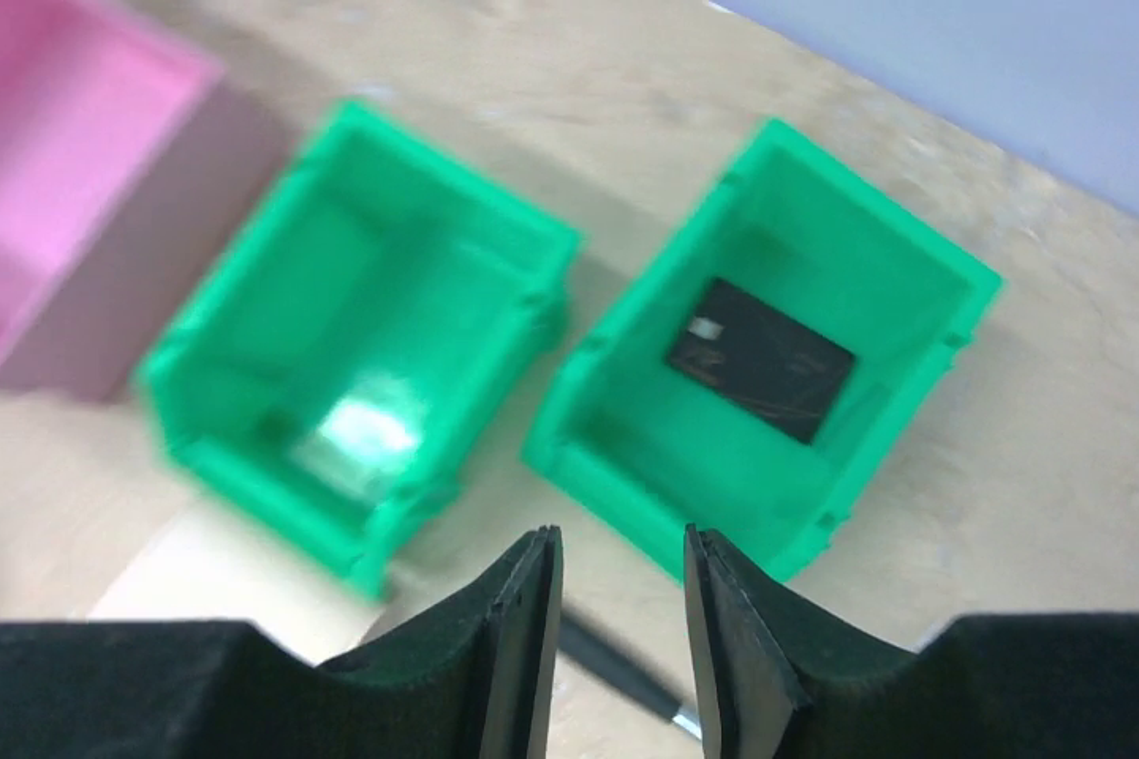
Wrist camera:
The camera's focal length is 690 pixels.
What's the minimum gripper opening that fits around the black card?
A. 5.3 centimeters
B. 24.9 centimeters
C. 53.8 centimeters
D. 11.5 centimeters
=> A
What distance separates the black card from the camera?
A. 35.2 centimeters
B. 7.8 centimeters
C. 3.7 centimeters
D. 16.6 centimeters
=> A
Give me a length estimate for the black card.
A. 14.0 centimeters
B. 23.3 centimeters
C. 8.3 centimeters
=> C
